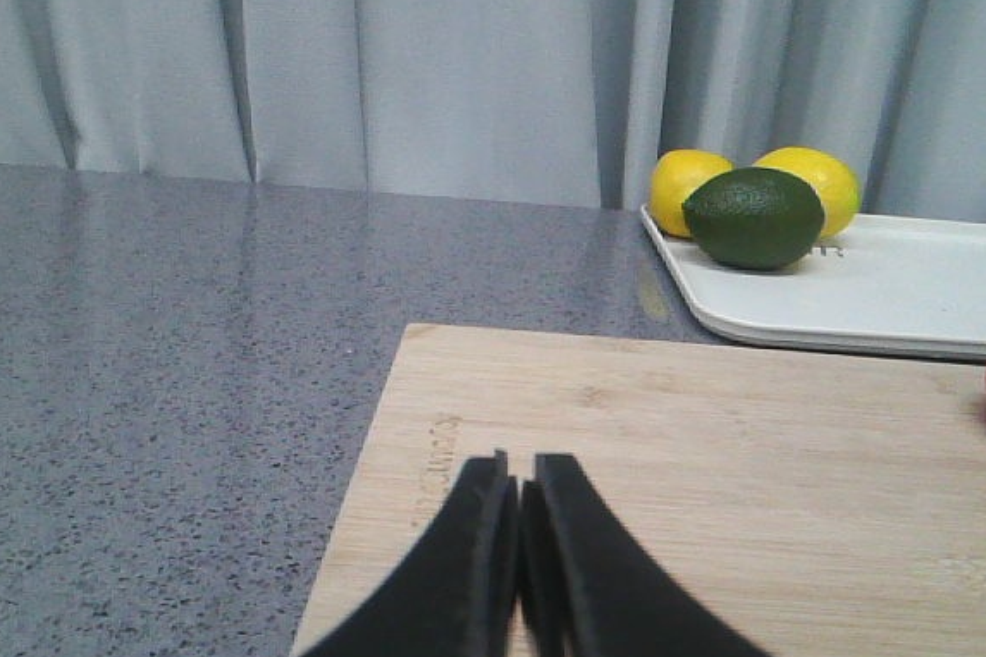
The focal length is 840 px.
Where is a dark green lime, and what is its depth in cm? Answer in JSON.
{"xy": [752, 219], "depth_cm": 51.8}
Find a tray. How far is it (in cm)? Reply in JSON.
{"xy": [924, 288], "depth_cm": 54.1}
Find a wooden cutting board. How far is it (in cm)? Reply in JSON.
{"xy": [845, 503], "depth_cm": 27.5}
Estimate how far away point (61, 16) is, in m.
0.61
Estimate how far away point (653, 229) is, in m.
0.59
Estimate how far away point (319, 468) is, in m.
0.29
